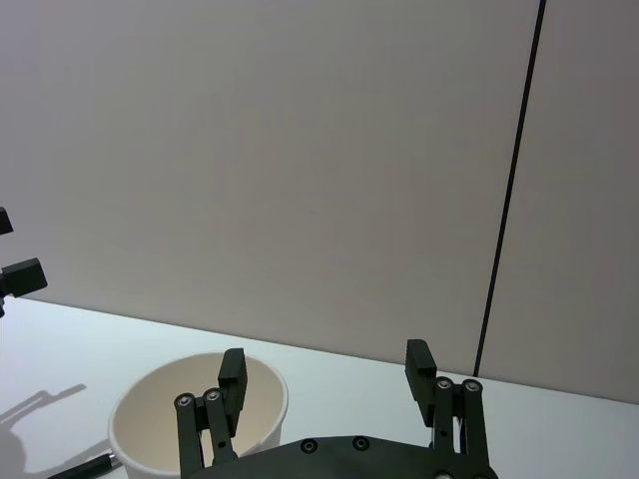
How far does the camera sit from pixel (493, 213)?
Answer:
0.346 m.
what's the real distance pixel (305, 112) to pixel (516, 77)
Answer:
0.177 m.
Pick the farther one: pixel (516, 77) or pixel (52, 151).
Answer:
Pixel (52, 151).
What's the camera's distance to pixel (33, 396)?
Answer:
0.415 m.
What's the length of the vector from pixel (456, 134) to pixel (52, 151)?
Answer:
0.443 m.
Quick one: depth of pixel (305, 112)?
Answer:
0.362 m.
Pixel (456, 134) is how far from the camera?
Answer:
0.332 m.
